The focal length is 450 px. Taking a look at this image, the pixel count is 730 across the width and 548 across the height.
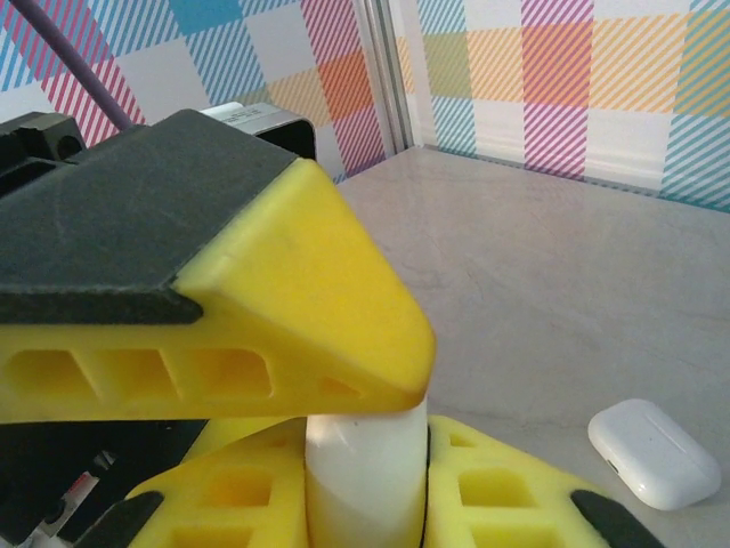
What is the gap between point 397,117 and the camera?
76.9 cm

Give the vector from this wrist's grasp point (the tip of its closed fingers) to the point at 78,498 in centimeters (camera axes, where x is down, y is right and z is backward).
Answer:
(2.1, -7.3, -1.9)

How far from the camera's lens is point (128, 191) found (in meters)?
0.06

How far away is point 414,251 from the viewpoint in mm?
490

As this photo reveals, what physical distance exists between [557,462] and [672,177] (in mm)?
358

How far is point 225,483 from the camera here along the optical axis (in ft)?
0.23

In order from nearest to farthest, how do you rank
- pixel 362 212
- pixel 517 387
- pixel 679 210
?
pixel 517 387 → pixel 679 210 → pixel 362 212

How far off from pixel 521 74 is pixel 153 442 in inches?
22.82

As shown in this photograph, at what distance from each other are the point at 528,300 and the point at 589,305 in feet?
0.15

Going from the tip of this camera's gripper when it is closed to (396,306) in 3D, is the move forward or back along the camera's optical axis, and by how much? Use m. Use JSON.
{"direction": "back", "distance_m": 0.024}

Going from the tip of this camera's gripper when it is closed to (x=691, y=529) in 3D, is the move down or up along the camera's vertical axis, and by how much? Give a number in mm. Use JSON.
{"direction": "down", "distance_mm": 91}

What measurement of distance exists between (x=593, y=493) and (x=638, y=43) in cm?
50.7

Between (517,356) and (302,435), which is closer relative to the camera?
(302,435)

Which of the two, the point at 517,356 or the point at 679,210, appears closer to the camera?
the point at 517,356

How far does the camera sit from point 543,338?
1.134ft

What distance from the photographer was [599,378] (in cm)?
30.5

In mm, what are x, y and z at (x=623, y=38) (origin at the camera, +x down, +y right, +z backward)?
(-235, 261, -439)

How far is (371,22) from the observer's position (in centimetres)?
68.7

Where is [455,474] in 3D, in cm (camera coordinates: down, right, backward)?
(3.0, 1.5, -6.8)

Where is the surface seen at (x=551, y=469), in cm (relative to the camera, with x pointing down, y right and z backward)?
(3.0, 3.0, -6.9)

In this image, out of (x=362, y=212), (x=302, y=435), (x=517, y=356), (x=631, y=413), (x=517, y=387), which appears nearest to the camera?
(x=302, y=435)

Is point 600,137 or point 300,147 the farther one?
point 600,137

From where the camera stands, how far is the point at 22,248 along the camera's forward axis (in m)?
0.05

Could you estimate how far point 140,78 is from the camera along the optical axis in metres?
0.56

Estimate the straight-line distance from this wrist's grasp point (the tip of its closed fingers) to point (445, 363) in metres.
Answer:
0.27

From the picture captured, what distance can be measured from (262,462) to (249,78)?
0.65 m

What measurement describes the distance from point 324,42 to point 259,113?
1.993 feet
